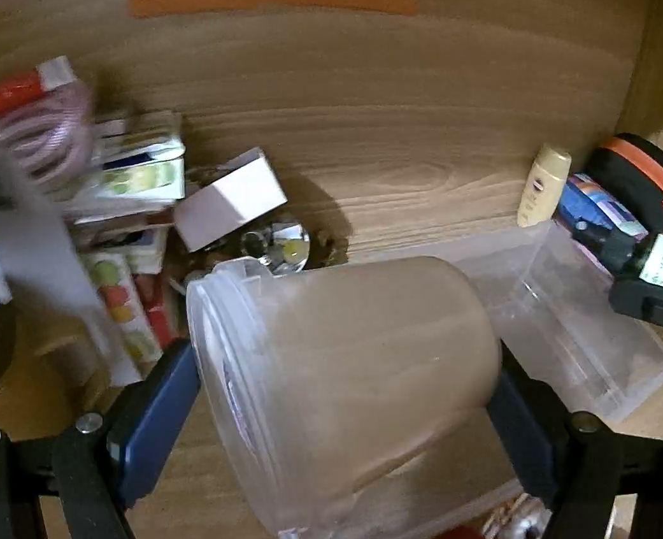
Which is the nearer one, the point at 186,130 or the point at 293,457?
the point at 293,457

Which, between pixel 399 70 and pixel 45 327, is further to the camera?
pixel 399 70

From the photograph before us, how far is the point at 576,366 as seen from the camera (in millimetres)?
267

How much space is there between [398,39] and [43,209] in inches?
10.38

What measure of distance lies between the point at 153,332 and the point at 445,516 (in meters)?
0.20

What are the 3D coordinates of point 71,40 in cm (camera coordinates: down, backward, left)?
(-15.0, -18.7, 17.9)

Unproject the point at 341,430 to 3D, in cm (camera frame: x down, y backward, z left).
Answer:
(3.6, -8.2, -0.2)

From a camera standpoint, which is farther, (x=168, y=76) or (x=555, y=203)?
(x=555, y=203)

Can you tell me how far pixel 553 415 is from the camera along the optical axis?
0.245 ft

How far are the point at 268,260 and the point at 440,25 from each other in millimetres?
226

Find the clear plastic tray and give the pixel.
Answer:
(581,316)

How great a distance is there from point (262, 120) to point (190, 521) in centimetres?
27.7

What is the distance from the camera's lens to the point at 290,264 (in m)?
0.27

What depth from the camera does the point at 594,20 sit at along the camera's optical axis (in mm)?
274

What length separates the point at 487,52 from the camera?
0.28 m

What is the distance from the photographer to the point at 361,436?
0.273ft

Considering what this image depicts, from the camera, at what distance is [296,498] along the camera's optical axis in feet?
0.27

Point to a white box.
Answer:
[237,202]

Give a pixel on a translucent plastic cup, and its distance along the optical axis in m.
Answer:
(345, 374), 0.084 m

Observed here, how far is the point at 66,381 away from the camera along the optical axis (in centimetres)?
19.0
